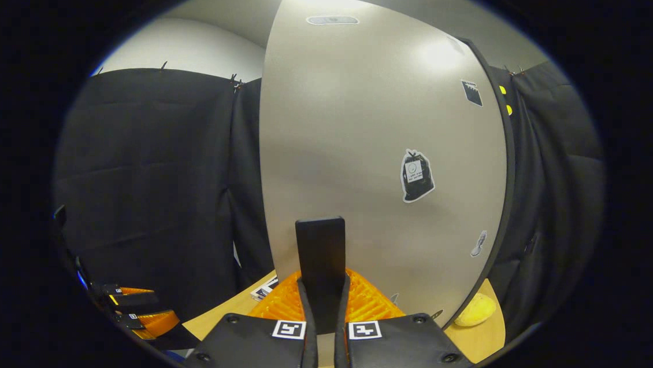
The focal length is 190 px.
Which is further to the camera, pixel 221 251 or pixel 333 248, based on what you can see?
pixel 221 251

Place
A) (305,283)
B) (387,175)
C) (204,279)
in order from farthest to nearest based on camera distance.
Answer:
(204,279), (387,175), (305,283)

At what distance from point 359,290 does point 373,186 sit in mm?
83

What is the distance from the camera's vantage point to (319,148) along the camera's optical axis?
0.131 meters

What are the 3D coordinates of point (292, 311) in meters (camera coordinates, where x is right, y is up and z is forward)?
(-0.019, -0.077, 0.076)

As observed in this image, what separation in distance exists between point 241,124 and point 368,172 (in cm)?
76.9

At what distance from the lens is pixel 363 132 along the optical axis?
5.05 inches

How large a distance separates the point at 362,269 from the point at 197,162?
766mm

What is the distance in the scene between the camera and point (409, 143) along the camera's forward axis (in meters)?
0.127

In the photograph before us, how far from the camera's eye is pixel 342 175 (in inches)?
5.15

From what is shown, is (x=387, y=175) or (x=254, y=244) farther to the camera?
(x=254, y=244)

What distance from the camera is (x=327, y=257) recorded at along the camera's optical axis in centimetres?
11.1

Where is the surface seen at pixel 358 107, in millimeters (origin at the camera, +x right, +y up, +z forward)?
(24, 66, 127)

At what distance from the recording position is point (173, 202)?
53.9 cm

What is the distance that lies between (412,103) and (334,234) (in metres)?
0.126

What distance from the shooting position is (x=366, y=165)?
0.426 feet

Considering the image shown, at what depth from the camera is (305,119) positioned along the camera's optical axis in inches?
5.14

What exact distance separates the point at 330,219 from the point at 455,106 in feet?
0.495

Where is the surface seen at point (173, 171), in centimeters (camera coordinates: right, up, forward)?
(-60.5, 6.6, 54.3)

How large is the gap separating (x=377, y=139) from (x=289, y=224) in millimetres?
95

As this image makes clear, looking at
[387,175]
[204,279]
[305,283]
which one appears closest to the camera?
[305,283]

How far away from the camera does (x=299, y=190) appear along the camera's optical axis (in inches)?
5.18
